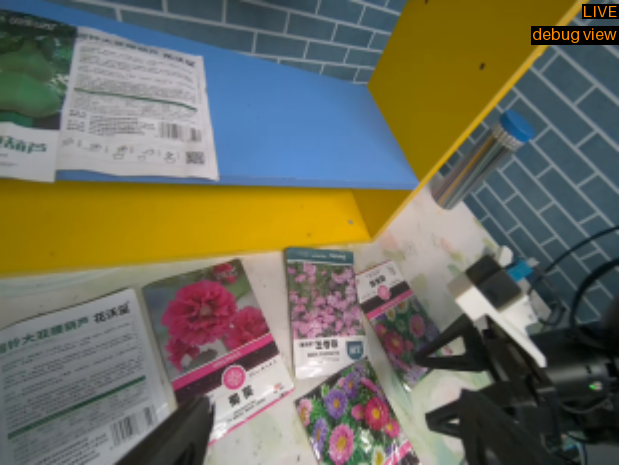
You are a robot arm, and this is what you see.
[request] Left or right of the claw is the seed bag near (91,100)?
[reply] left
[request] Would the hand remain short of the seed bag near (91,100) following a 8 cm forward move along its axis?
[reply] yep
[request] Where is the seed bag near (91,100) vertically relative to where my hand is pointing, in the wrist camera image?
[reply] 9.4 cm up
